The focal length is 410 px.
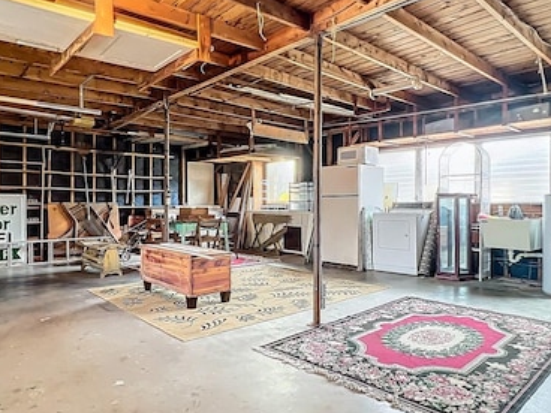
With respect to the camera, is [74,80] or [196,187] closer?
[74,80]

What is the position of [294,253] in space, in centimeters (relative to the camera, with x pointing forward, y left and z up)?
(925, -42, -107)

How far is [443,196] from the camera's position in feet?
22.0

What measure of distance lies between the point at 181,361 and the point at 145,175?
25.8 ft

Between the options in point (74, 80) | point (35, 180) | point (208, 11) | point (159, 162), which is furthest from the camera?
point (159, 162)

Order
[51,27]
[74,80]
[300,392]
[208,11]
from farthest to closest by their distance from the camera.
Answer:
[74,80] > [208,11] > [51,27] > [300,392]

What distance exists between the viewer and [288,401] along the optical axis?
2492 millimetres

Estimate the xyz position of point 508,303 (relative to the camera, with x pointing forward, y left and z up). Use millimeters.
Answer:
(4925, -2786, -1160)

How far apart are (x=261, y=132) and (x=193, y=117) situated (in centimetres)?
150

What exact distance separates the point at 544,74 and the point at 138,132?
7456mm

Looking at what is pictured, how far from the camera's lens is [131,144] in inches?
392

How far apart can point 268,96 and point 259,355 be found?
400cm

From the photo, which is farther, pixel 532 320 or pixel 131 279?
pixel 131 279

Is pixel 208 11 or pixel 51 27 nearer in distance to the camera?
pixel 51 27

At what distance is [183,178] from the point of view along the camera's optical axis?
1104 centimetres

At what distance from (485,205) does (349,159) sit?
242 cm

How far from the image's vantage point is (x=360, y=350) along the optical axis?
3284mm

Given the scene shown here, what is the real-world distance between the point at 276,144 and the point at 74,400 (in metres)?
7.81

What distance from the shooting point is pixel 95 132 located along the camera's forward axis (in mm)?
8844

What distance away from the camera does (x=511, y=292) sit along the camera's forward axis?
5.51 metres

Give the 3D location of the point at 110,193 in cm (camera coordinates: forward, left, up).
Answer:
(963, 392, 30)

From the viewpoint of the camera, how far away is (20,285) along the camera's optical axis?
5.90 m

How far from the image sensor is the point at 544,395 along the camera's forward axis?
256cm
